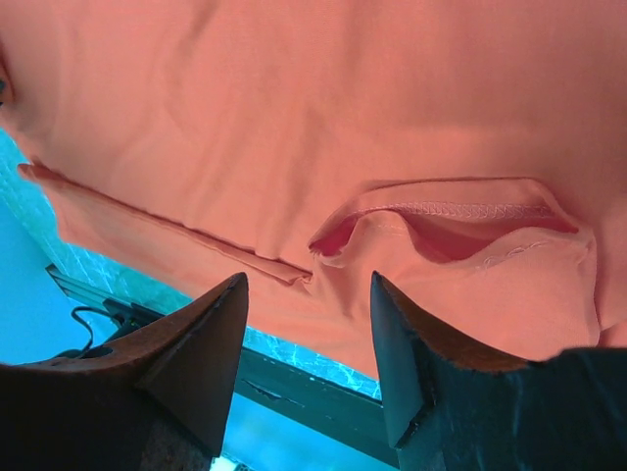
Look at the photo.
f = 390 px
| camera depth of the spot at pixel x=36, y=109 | 35.7 cm |
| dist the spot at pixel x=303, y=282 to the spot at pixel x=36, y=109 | 30.3 cm |
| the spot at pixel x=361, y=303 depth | 27.1 cm |
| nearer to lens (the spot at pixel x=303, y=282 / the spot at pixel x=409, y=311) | the spot at pixel x=409, y=311 |
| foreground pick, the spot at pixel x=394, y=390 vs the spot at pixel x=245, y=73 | the spot at pixel x=394, y=390 |
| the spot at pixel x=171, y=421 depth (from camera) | 7.5 cm |
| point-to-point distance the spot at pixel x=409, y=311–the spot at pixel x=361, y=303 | 17.2 cm |
